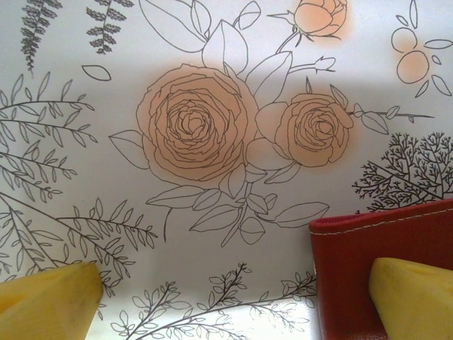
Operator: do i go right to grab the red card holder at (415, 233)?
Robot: yes
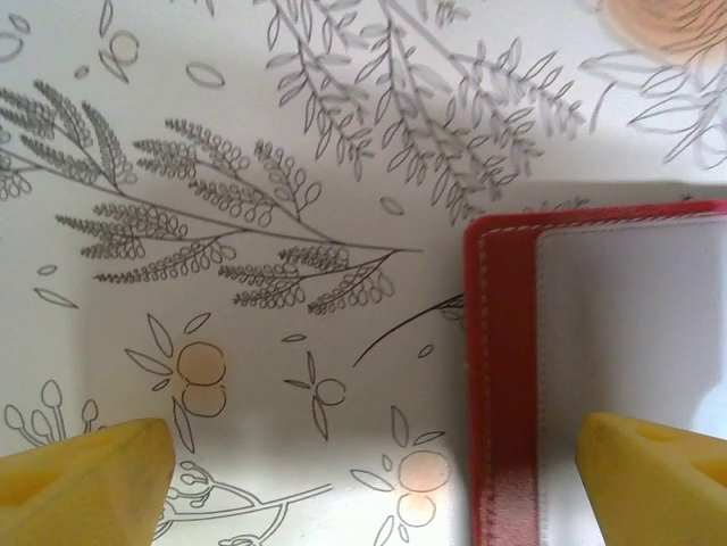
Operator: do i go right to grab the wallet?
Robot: yes
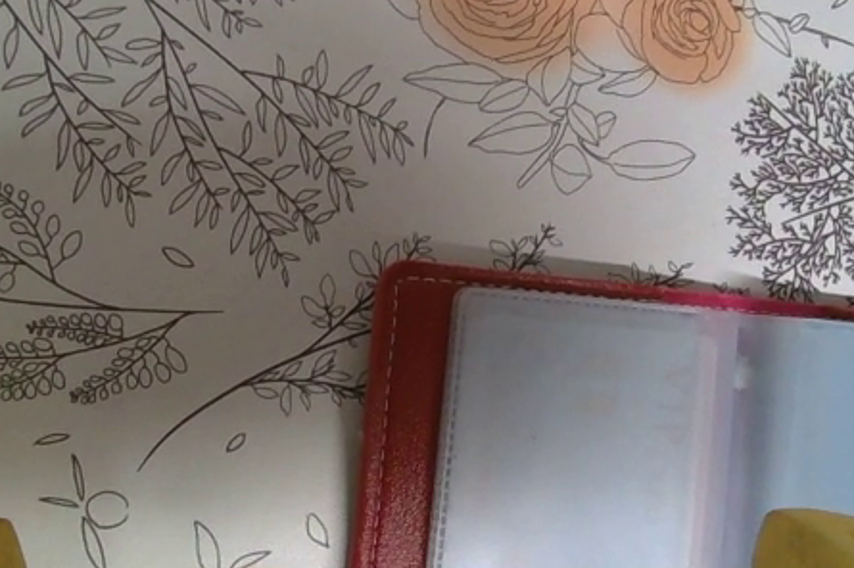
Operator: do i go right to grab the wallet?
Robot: yes
